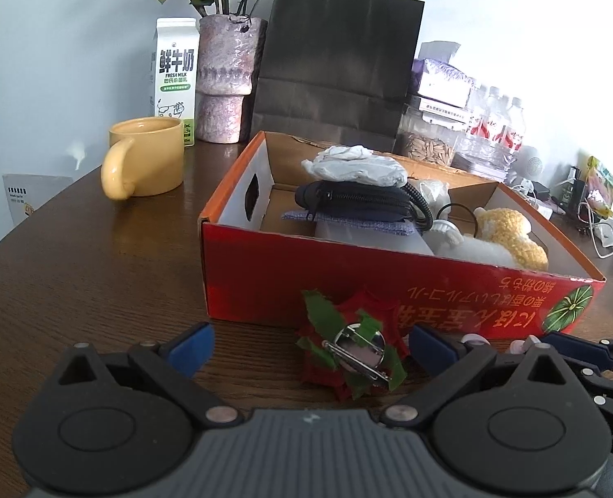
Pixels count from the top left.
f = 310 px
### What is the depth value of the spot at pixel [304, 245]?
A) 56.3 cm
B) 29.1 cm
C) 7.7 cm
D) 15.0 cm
D

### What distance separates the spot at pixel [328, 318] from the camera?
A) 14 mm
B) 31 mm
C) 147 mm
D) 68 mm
C

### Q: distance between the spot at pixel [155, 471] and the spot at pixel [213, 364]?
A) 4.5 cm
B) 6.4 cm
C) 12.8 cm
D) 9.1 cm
C

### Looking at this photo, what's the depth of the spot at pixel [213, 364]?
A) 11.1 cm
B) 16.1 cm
B

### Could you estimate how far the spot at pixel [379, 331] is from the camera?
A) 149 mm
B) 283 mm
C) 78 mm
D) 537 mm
A

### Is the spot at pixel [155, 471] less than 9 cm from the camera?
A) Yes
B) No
A

